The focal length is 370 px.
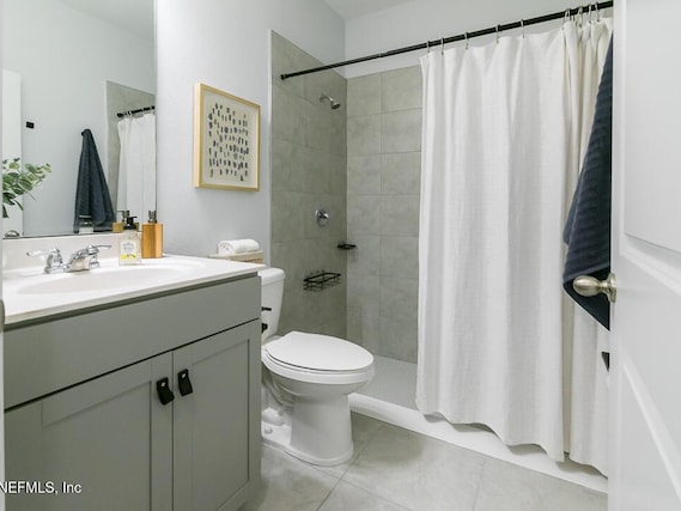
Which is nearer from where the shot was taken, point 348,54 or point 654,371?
point 654,371

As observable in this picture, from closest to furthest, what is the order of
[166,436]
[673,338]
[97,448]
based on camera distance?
[673,338]
[97,448]
[166,436]

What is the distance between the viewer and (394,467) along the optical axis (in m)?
1.56

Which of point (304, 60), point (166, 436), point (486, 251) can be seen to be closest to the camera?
point (166, 436)

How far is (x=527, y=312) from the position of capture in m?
1.62

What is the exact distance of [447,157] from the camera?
1748mm

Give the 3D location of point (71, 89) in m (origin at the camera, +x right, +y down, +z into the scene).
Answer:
(-0.91, -0.56, 1.22)

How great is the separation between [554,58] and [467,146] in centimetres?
46

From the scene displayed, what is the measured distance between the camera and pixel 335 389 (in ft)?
4.71

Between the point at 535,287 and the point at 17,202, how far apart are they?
193 cm

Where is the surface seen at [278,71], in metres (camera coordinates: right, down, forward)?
(-0.35, -1.02, 2.02)

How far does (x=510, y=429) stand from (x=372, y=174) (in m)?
1.74

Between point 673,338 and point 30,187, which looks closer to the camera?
point 673,338

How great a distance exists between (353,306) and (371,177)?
0.96 metres

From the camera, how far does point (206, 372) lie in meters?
1.03

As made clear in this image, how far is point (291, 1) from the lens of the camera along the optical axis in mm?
2137

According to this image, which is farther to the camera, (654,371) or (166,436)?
(166,436)

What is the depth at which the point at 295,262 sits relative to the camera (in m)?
2.20

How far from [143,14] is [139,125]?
1.38ft

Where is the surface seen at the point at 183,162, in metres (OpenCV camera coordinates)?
(-0.68, -0.40, 1.57)

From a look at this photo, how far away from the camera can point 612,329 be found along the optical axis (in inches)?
29.4

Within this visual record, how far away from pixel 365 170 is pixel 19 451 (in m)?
2.34

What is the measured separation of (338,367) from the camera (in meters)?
1.44
